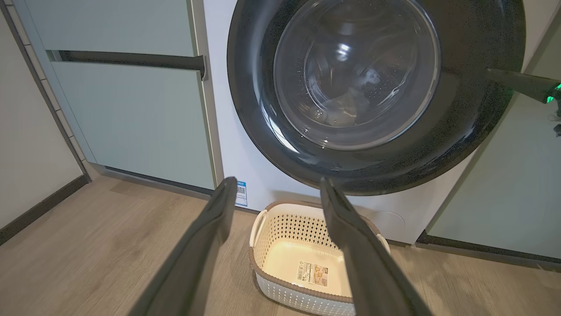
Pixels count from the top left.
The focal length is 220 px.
**What is the depth value of pixel (269, 103), in inches? Just the number.**
19.6

**Does pixel (266, 85) or pixel (402, 56) sit farther from the camera?**
pixel (266, 85)

**From where the camera sits, does pixel (388, 147) lie nearer than pixel (454, 26)?**
no

**Calculate the distance from pixel (402, 56) to pixel (269, 103). Report lengths in inches. Just the number.**
11.0

**Please report the distance between the lens and pixel (173, 115). Report lengths in inches. Just the number.**
23.3

**Estimate the distance from the camera to pixel (86, 41). Report lengths in inches. Just the number.**
21.0

**How far off is pixel (388, 147) from pixel (454, 26), in inches? Just the number.**
9.3

**Compute the norm of the vector from pixel (86, 41) to pixel (266, 85). Report lengths in inches. Just the number.**
19.9

